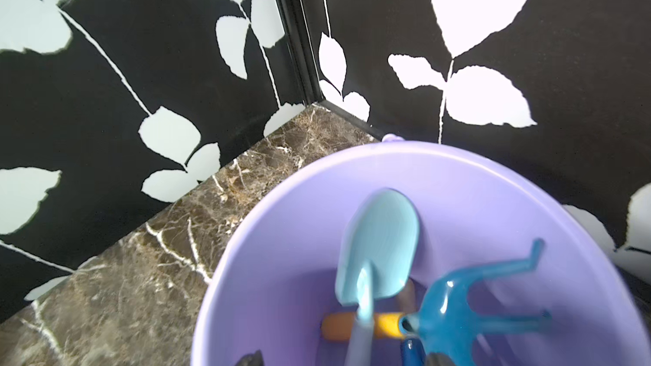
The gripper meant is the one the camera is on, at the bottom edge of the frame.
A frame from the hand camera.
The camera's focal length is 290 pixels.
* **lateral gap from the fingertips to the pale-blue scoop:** Right: 3 cm
